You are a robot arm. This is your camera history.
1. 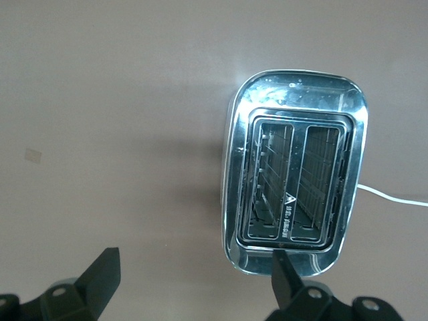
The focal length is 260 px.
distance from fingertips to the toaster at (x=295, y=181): 17 centimeters
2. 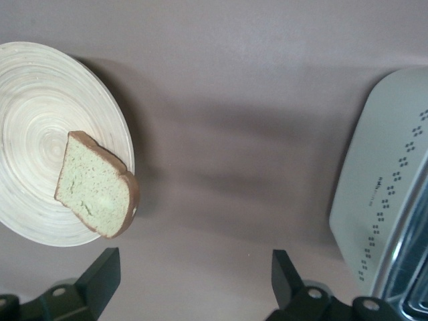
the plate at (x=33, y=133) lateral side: left
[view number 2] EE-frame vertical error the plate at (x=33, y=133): up by 7 centimeters
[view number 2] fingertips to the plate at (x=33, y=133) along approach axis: 28 centimeters
